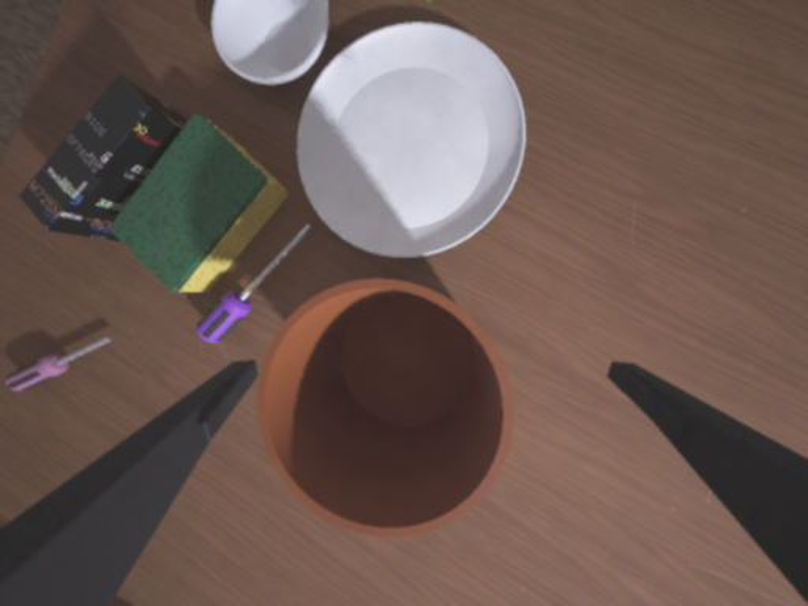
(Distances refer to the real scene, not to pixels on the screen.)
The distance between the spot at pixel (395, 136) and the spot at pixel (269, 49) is 11.8 cm.
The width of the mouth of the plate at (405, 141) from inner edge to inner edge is 15.2 cm.
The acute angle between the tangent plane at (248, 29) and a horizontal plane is 39°.
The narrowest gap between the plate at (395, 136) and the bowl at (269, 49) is 0.7 cm.
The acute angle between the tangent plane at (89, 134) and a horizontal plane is 0°.
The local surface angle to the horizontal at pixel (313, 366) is 89°.
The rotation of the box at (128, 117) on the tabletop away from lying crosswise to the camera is 42°.
